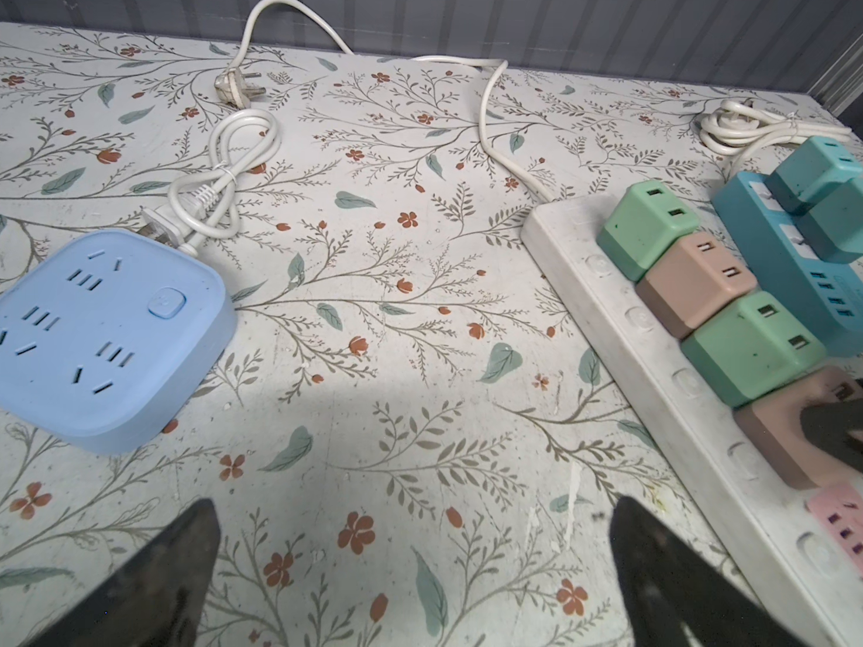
### Viewed in portrait after a clockwise quarter-turn, does the teal plug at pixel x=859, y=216 lie toward the top or bottom?
bottom

### Treating the picture as a map oriented with south at the top, which is further south: the white power strip or the teal plug?
the teal plug

### If the white power strip gets towed away from the middle of the image, which side goes last, right or left?
left

